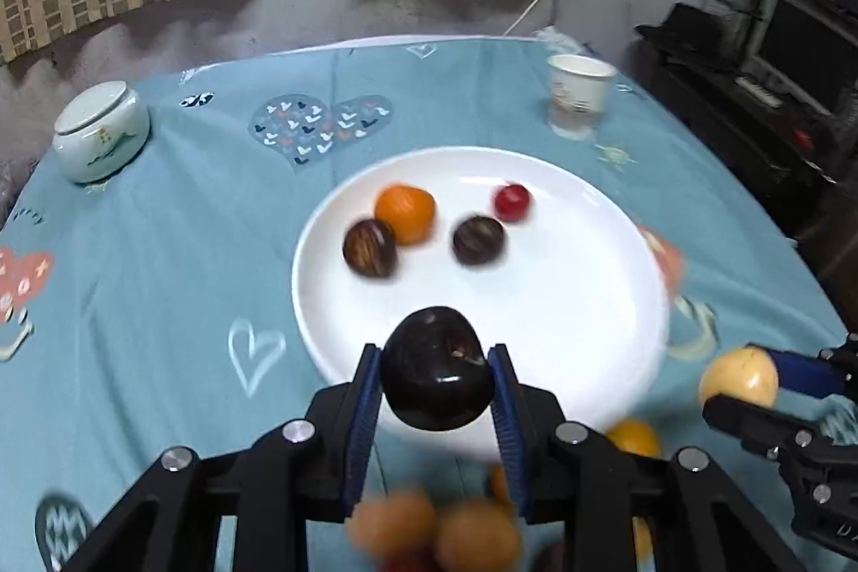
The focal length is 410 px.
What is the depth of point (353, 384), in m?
0.096
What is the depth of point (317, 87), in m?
0.481
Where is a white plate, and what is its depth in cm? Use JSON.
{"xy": [568, 307], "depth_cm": 28.3}
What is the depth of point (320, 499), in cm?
6.3
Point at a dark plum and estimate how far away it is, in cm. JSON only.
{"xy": [437, 369], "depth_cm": 10.9}
